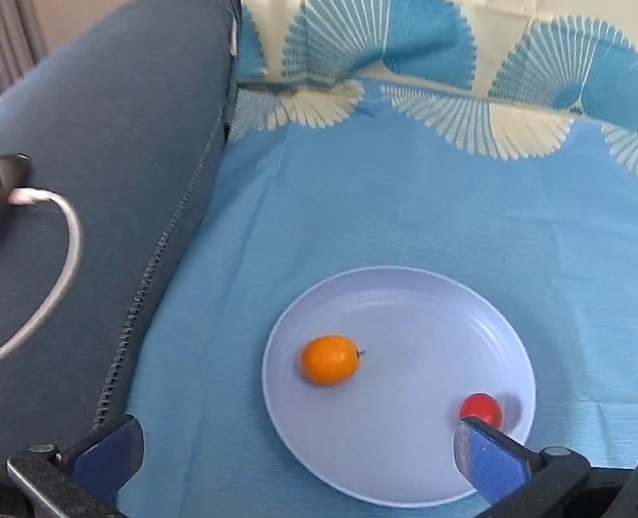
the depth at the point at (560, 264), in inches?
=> Approximately 17.1 in.
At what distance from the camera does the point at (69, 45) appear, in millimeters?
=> It's about 427 mm away.
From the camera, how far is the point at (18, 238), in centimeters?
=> Close to 23.4 cm.
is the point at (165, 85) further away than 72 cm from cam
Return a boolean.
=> false
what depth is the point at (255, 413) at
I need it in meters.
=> I'd say 0.316 m.
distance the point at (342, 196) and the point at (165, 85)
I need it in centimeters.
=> Best guess: 20.8 cm.
